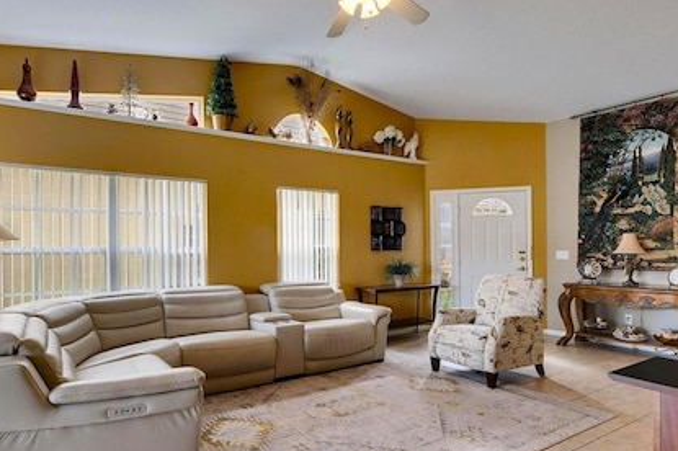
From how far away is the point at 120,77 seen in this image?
4.32 m

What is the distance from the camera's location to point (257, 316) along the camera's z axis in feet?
13.9

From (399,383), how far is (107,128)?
3588 millimetres

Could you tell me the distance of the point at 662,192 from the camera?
16.9ft

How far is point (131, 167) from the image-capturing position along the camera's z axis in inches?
164

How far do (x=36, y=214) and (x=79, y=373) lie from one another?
175 centimetres

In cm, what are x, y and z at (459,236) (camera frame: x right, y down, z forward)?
(172, 17, 649)

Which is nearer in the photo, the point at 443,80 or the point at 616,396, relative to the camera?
the point at 616,396

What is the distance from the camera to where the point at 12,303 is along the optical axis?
141 inches

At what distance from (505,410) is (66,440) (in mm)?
2923

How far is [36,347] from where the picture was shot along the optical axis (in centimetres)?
208

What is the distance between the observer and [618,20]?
12.4 feet

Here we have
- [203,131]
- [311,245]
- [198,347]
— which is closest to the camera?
[198,347]

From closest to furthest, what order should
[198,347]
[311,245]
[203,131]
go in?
[198,347] → [203,131] → [311,245]

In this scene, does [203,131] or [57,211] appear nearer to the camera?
[57,211]

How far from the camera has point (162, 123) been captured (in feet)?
14.2

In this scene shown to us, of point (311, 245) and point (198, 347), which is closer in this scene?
point (198, 347)

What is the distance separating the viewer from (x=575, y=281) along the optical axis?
225 inches

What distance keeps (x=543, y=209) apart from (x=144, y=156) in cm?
499

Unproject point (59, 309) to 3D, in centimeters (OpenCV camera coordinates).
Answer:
(-206, 62, 308)

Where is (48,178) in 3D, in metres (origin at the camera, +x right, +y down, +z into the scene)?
(-2.59, -0.41, 3.76)

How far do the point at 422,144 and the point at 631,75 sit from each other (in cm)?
264

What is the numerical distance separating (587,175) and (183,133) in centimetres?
483
